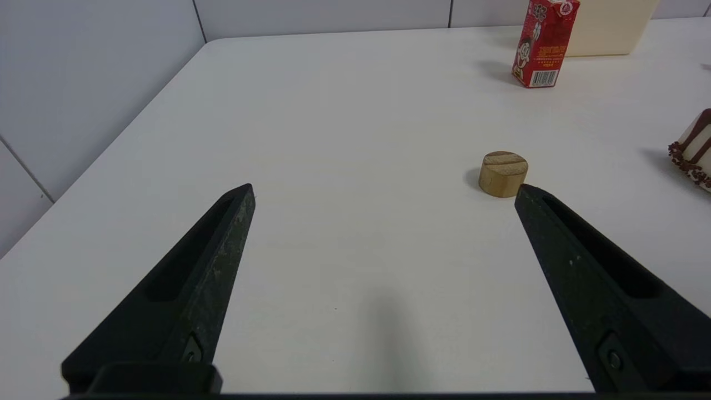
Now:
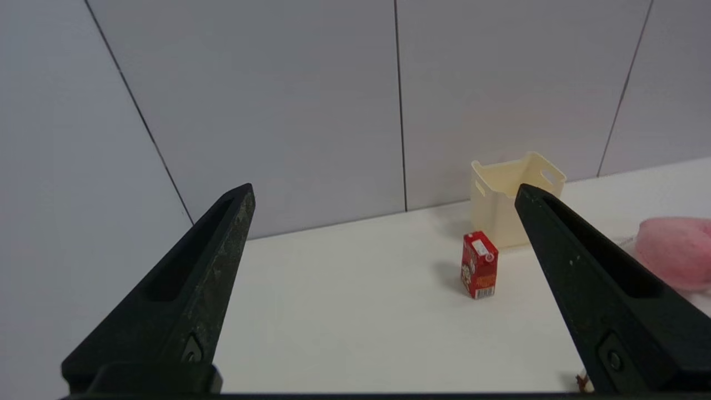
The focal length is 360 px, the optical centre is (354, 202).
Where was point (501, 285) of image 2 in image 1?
[564, 82]
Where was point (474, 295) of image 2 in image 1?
[529, 82]
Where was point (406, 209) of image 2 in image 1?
[450, 25]
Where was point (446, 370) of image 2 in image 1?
[483, 136]
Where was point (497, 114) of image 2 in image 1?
out of view
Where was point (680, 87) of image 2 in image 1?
out of view
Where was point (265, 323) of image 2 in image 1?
[259, 89]
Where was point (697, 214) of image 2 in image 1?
out of view
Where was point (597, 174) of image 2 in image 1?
[704, 15]
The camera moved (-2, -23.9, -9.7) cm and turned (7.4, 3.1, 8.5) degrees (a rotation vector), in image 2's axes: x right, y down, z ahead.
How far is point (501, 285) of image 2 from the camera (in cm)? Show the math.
In image 1: (564, 82)
Lens distortion: small
Corrected for the turn = (564, 82) rotated by (-7.4, -3.1, -8.5) degrees = (516, 108)
Shift in y = 108 - 285 = -177 px
Pixels from centre = 108 - 202 = -94 px
Depth = (focal length * move down - pixels from centre * move ahead) / shift = (360 * (-23.9) - (-94) * (-9.7)) / (-177) = (-8604 - 911.8) / (-177) = -9515.8 / (-177) = 53.8 cm
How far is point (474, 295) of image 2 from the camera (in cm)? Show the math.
In image 1: (529, 82)
Lens distortion: small
Corrected for the turn = (529, 82) rotated by (-7.4, -3.1, -8.5) degrees = (485, 112)
Shift in y = 112 - 295 = -183 px
Pixels from centre = 112 - 202 = -90 px
Depth = (focal length * move down - pixels from centre * move ahead) / shift = (360 * (-23.9) - (-90) * (-9.7)) / (-183) = (-8604 - 873) / (-183) = -9477 / (-183) = 51.8 cm
